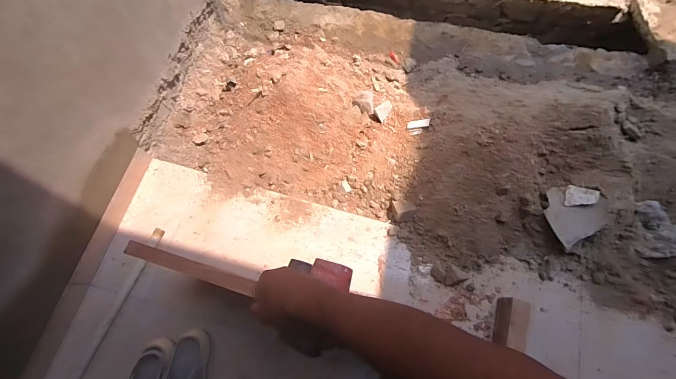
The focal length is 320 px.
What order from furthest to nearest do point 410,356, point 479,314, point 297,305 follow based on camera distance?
1. point 479,314
2. point 297,305
3. point 410,356

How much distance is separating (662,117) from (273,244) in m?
1.551

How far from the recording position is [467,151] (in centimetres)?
110.1

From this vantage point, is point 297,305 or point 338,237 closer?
point 297,305

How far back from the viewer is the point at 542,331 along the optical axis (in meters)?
1.131

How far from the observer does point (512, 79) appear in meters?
1.597

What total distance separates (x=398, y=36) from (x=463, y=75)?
1.289 ft

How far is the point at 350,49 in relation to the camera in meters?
1.591

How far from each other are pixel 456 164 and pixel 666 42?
148.3 cm

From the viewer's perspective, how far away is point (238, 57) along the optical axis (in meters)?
1.400

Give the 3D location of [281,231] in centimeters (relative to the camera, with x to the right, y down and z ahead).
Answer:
(-21.1, 15.9, 119.6)

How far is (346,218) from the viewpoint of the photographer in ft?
3.986

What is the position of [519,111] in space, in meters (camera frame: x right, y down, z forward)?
(0.651, -0.280, 1.151)

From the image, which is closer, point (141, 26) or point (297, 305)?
point (297, 305)

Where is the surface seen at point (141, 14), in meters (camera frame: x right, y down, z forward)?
(-0.605, -0.539, 0.986)

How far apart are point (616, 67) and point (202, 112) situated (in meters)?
2.021

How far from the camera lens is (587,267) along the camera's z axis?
1167mm

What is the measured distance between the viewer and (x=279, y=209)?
1.223m

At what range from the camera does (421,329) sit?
337mm

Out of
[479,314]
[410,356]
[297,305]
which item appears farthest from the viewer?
[479,314]

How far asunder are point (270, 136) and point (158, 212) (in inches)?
20.35

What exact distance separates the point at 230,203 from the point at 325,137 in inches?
17.35
